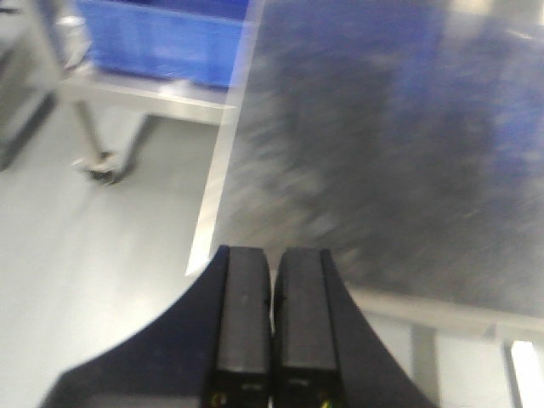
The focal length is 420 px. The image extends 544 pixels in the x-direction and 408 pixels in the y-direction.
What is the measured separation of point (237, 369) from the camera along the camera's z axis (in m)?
0.077

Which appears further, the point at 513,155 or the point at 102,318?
the point at 102,318

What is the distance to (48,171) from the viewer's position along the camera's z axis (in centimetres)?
128.5

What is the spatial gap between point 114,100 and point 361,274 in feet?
2.539

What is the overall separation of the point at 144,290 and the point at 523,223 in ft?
3.109

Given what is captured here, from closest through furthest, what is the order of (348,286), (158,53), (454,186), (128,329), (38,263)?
(348,286), (454,186), (158,53), (128,329), (38,263)

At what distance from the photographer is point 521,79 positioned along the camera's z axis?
16.22 inches

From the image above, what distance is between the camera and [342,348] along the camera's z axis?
0.260 ft

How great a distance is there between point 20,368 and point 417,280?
1001 mm

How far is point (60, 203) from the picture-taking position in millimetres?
1222

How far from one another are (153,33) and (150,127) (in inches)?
23.75

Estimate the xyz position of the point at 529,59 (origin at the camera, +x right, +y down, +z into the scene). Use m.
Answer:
(0.274, -0.127, 0.434)

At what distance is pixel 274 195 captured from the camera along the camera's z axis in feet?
1.017

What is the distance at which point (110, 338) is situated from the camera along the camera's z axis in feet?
3.302

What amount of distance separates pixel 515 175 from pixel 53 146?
4.334ft

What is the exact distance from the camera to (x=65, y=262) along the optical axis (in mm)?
1119

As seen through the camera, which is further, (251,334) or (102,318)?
(102,318)

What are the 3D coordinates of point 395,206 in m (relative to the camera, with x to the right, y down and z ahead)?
(0.099, 0.016, 0.314)

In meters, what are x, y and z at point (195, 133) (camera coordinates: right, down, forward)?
(-0.220, -0.167, 1.404)

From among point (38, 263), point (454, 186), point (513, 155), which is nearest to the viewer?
point (454, 186)

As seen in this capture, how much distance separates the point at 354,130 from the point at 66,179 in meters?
1.128

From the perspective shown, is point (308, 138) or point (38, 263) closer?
point (308, 138)

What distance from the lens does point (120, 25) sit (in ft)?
2.719
